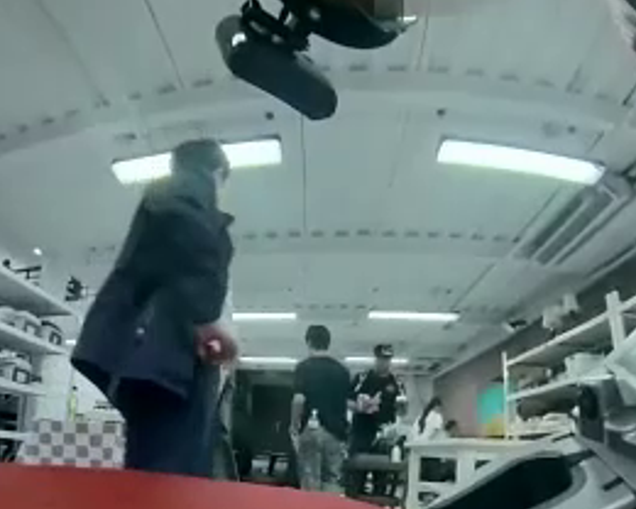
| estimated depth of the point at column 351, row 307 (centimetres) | 565.4 |
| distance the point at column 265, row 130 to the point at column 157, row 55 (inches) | 37.7 |
